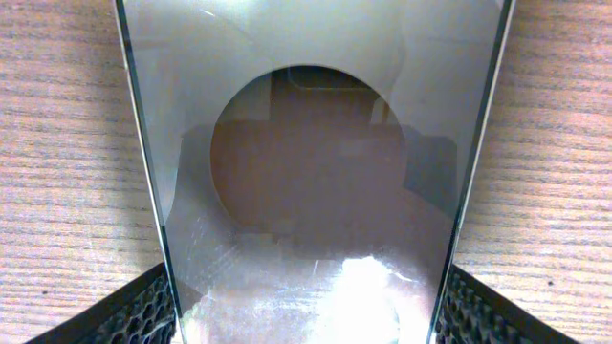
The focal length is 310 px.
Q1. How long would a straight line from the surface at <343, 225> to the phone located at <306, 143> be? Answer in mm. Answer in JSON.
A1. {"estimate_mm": 25}

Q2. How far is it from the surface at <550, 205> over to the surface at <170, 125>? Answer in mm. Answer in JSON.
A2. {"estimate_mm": 107}

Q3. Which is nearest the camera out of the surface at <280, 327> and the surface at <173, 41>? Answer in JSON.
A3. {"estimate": "surface at <173, 41>"}

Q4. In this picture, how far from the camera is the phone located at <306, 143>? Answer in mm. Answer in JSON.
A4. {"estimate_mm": 79}

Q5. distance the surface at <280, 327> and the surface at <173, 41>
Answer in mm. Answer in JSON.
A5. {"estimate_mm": 86}

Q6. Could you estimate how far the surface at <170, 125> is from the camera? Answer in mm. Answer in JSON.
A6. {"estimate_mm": 77}

